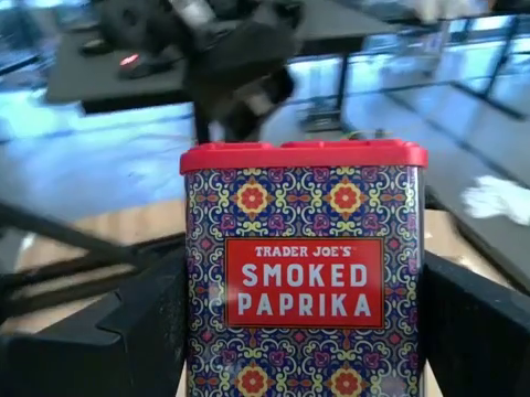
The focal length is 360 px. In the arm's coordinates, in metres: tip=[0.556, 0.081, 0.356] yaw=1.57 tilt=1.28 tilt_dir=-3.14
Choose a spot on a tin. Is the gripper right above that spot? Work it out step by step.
Tin: pixel (304, 265)
Where the gripper would land: (301, 261)
Gap right in the picture ≈ -0.002 m
Gap up in the picture ≈ -0.020 m
Picture right, in the arm's axes = (cos(yaw), sin(yaw)) = (cos(1.57), sin(1.57)) = (0.001, 1.000)
Picture up, in the arm's axes = (-sin(yaw), cos(yaw)) = (-1.000, 0.001)
Move = gap right × picture right + gap up × picture up = -0.002 × (0.001, 1.000) + (-0.020) × (-1.000, 0.001) = (0.020, -0.002) m
Goal = tip + move = (0.556, 0.081) + (0.020, -0.002) = (0.576, 0.079) m
Distance to move = √(0.020² + (-0.002)²) = 0.02010 m
Lined up (within 0.02 m)? 0.02010 ≥ 0.02, so no
